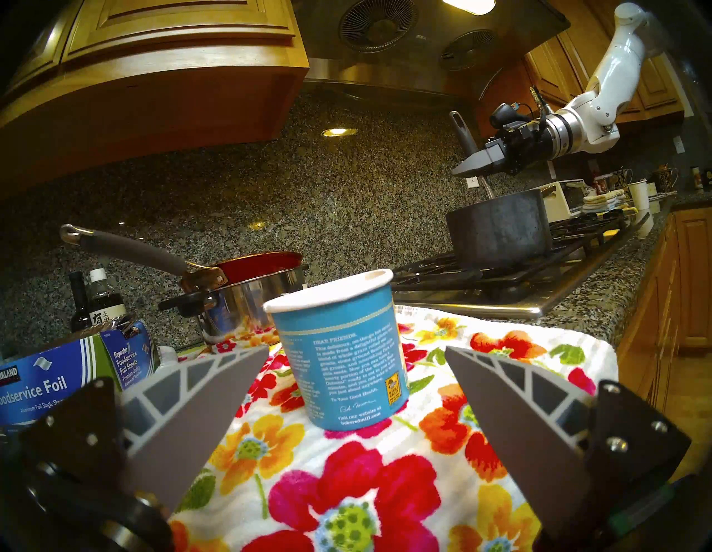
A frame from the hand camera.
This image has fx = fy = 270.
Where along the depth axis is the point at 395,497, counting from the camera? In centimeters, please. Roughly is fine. 10 centimeters or so.
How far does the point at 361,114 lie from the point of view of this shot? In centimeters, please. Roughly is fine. It's about 83 centimeters away.
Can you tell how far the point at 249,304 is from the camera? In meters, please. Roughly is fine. The depth is 0.38 meters.
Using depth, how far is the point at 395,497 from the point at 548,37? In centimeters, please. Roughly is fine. Roughly 131 centimeters in a straight line.
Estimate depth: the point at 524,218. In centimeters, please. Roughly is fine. The point at 524,218 sits about 37 centimeters away.
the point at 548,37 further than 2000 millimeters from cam No
